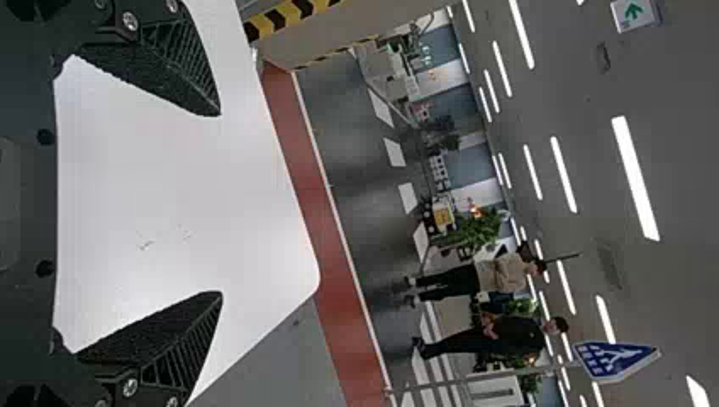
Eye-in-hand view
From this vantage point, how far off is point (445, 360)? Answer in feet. 19.8ft
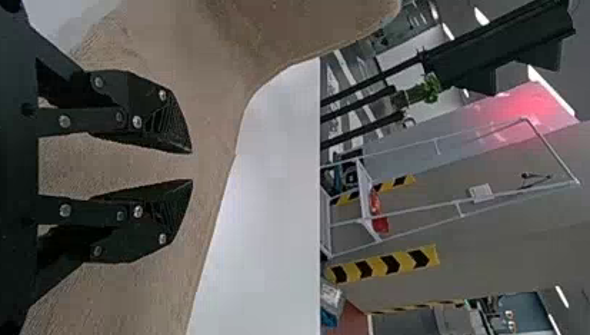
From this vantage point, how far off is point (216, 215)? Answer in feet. 1.0ft
